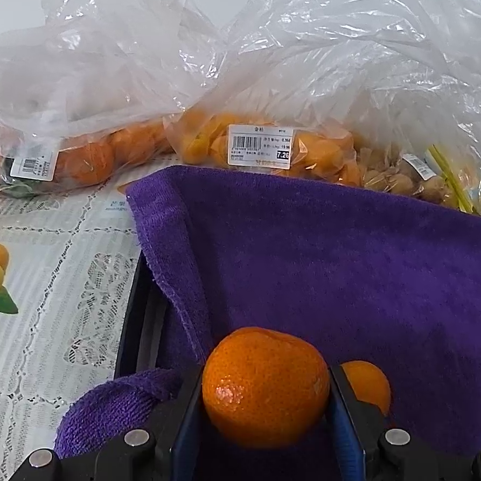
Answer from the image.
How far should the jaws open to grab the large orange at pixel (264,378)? It measures about 0.039 metres.
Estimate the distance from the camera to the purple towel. About 0.216 metres.
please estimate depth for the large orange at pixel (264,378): Depth: 0.092 metres.
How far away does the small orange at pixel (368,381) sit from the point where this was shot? Roughly 0.131 metres from the viewpoint.
